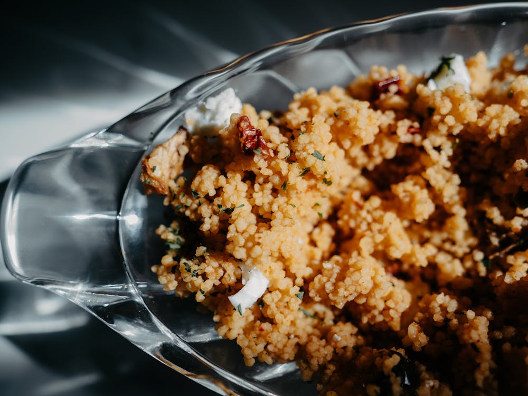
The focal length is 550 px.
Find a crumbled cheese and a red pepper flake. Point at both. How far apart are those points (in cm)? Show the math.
Crumbled cheese: at (213, 112), depth ≈ 15.4 cm
Red pepper flake: at (252, 138), depth ≈ 14.0 cm
Gap in the image plane ≈ 1.4 cm
Depth gap = 15.4 − 14.0 = 1.4 cm
Distance = √(gap in the image plane² + depth gap²) = √(1.4² + 1.4²) = 2.0 cm
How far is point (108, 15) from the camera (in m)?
0.208
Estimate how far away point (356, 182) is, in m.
0.161
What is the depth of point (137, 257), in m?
0.157
